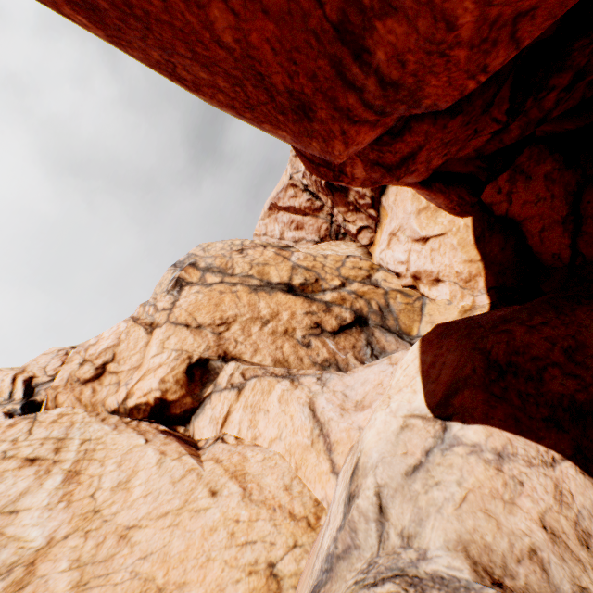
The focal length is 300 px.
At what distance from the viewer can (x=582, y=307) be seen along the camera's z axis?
4387 millimetres

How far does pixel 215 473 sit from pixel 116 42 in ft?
35.4

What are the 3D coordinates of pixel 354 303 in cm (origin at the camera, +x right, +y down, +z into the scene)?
(393, 47, 2012)

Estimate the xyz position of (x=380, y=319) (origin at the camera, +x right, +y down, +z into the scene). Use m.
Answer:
(5.63, 1.53, 19.92)

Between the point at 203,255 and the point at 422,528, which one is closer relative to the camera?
the point at 422,528

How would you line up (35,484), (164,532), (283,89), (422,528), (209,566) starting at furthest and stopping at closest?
(35,484) → (164,532) → (209,566) → (422,528) → (283,89)

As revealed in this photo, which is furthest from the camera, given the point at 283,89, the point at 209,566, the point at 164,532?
the point at 164,532

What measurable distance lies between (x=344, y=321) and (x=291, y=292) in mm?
4052

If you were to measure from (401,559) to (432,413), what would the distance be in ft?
5.52

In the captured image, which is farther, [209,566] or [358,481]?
[209,566]

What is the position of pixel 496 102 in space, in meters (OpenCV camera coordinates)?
(3.80, -3.69, 5.64)

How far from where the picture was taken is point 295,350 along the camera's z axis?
56.3ft

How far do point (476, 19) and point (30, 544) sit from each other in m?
14.3

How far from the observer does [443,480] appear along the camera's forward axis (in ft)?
11.5

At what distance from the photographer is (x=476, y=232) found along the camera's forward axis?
17.7 meters

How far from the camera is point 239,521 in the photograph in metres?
8.20

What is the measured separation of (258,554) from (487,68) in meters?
9.95

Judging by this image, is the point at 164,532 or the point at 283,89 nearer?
the point at 283,89

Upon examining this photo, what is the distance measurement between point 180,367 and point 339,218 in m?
19.6

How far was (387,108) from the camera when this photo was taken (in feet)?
8.38

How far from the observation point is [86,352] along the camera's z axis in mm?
18172

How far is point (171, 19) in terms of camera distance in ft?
6.86

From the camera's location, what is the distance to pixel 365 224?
2617cm
